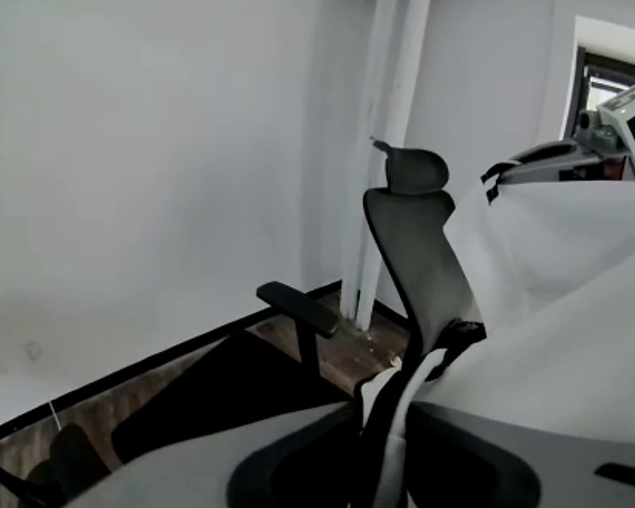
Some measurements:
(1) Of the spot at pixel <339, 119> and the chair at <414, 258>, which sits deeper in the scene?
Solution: the spot at pixel <339, 119>
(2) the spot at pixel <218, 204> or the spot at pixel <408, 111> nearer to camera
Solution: the spot at pixel <408, 111>
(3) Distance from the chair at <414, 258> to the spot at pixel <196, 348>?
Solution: 4 ft
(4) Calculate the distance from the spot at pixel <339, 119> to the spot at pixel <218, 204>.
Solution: 3 ft
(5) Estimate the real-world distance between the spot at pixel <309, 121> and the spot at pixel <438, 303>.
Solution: 4 ft
